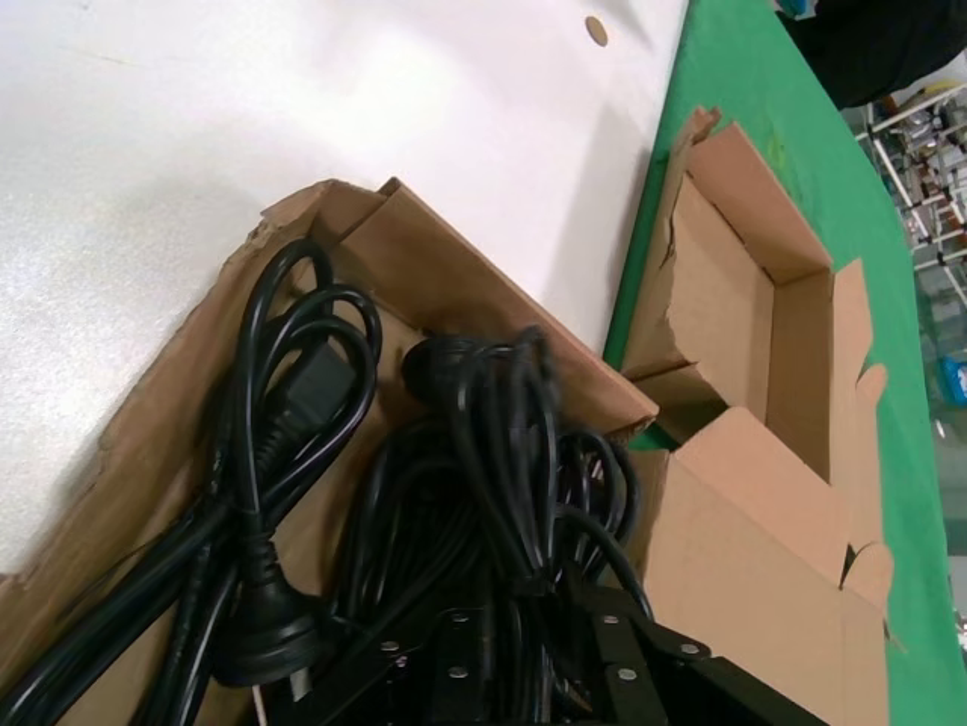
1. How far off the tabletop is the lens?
About 22.8 cm
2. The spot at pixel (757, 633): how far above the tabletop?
About 5.0 cm
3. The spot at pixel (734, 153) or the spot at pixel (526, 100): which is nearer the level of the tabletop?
The spot at pixel (526, 100)
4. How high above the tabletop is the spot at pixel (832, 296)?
About 5.1 cm
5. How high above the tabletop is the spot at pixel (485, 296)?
About 4.6 cm
